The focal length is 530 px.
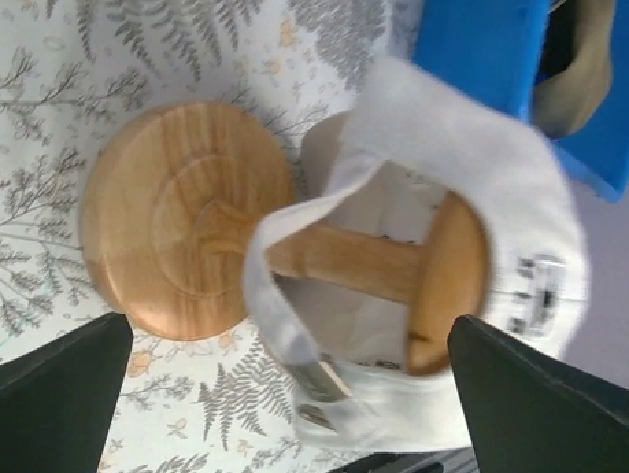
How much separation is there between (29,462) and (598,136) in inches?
30.55

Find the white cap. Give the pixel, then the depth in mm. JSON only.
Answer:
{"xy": [476, 180], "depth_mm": 182}

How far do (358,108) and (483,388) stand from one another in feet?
0.354

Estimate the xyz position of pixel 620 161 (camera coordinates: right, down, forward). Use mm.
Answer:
(396, -97, 699)

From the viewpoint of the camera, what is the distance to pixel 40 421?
9.6 cm

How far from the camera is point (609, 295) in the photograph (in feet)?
2.604

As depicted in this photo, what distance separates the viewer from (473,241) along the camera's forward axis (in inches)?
6.92

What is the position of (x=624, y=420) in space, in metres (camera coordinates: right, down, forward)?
(0.045, 0.027, 0.078)

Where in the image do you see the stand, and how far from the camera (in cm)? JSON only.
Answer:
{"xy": [181, 236], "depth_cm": 31.8}

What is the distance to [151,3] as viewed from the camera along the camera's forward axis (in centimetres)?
31.0

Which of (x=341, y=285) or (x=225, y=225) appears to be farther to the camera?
(x=225, y=225)

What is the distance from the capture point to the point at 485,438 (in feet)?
0.403

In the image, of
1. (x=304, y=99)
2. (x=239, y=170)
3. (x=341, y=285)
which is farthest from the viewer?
(x=304, y=99)

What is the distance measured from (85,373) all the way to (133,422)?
257mm

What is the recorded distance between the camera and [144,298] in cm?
31.2

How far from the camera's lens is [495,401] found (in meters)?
0.117

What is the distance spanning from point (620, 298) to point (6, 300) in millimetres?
798

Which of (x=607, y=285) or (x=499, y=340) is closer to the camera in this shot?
(x=499, y=340)

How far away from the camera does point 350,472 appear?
0.580 metres
